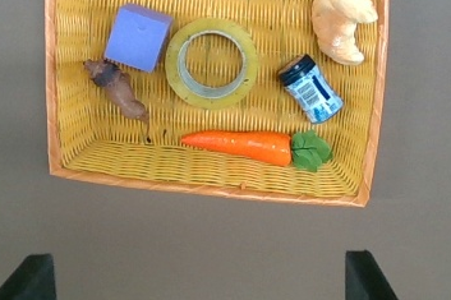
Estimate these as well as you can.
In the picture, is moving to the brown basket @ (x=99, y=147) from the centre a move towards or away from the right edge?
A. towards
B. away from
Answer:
B
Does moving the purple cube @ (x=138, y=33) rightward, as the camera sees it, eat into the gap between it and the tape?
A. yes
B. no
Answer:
A
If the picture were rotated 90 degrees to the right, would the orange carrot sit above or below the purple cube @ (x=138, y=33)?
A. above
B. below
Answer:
B
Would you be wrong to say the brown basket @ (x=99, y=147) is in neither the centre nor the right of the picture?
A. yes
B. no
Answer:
B
